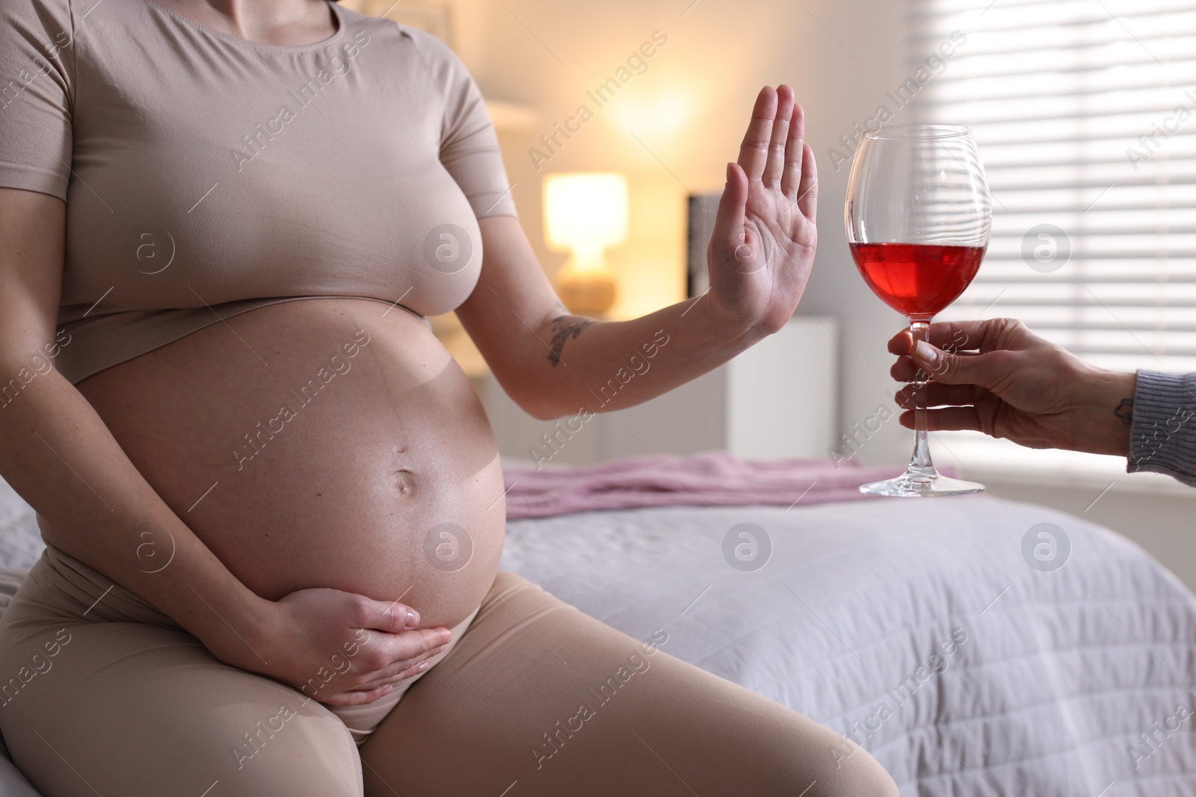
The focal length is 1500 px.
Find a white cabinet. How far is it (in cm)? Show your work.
Location: (703, 408)
Edges: (499, 444), (836, 385)
Apparent size = √((836 − 499)² + (444 − 385)²) = 342 px
True size ≈ 69.3 cm
Distance = focal length × true size ÷ apparent size = 1500 × 69.3 ÷ 342 = 303.9 cm
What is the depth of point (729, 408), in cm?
290.7
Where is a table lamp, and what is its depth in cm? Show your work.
Location: (585, 234)
Edges: (584, 172), (586, 313)
Apparent size = √((586 − 584)² + (313 − 172)²) = 141 px
True size ≈ 30.5 cm
Distance = focal length × true size ÷ apparent size = 1500 × 30.5 ÷ 141 = 324.5 cm
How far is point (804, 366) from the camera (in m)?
3.041
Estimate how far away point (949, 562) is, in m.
1.686
